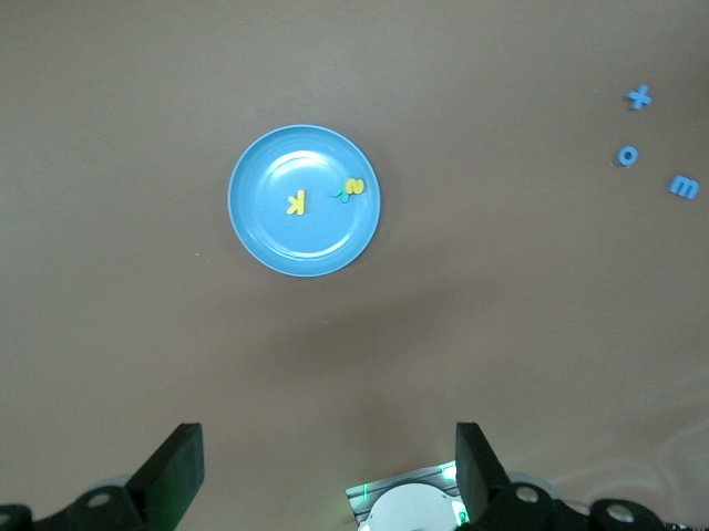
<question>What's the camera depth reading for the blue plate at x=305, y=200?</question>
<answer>Roughly 22.8 inches.</answer>
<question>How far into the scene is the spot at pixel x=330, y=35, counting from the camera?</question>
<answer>Roughly 21.1 inches.</answer>
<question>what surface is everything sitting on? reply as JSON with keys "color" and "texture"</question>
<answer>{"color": "greyish brown", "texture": "smooth"}</answer>
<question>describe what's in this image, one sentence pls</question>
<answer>A blue plate holds a few yellow and green letter-shaped pieces, with three blue letter-like pieces off to the right and black gripper parts along the bottom edge by a partly visible white and grey object.</answer>
